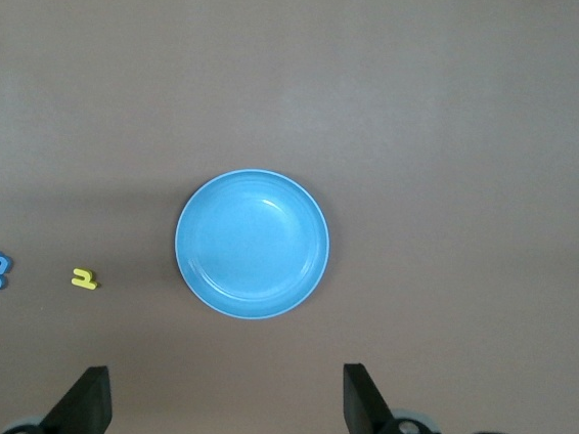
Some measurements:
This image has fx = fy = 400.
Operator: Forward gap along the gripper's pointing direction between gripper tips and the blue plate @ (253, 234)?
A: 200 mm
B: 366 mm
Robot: B
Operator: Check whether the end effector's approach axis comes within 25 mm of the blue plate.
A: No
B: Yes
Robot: B
